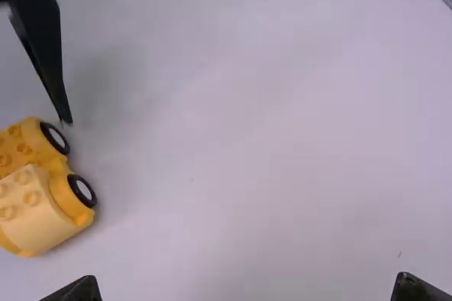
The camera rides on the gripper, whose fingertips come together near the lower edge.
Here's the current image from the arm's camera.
how far is the pale yellow block near x=34, y=223 in front of gripper along the direction its pointing Answer: 8.4cm
Where is the pale yellow block near x=34, y=223 left-right relative to the gripper fingers, and how far? Answer: left 13.2cm
